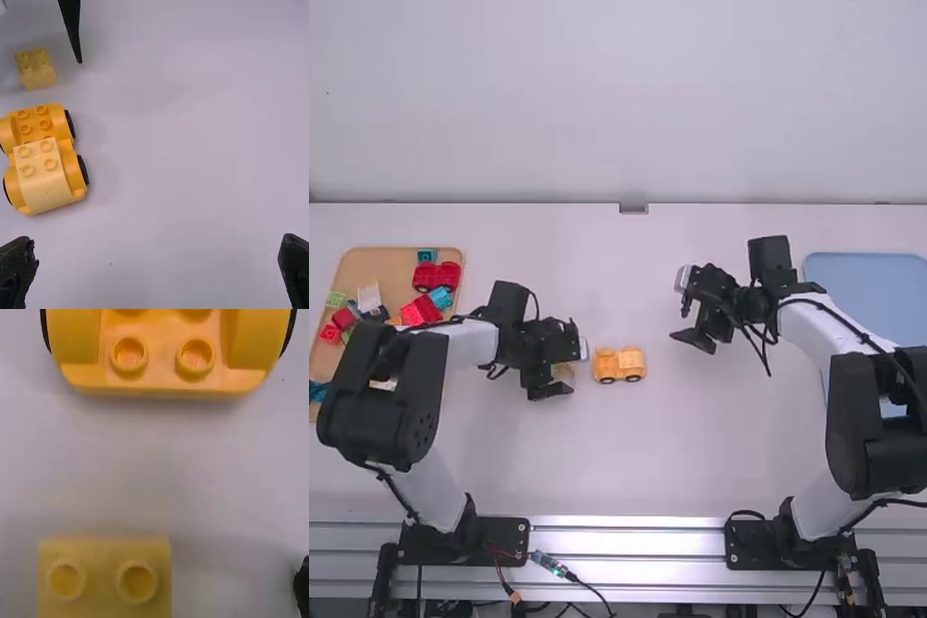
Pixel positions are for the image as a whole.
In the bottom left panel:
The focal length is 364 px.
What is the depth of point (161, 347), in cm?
8.9
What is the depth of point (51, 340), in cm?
8.7
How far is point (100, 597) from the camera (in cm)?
8.4
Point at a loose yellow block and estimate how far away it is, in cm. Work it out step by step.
Position in the image: (106, 609)
Opposite edges: (38, 600), (171, 600)
Size in the image = 171 - 38 = 133 px
True size ≈ 3.1 cm
Distance from the camera = focal length × true size / size in the image = 364 × 3.1 / 133 = 8.5 cm
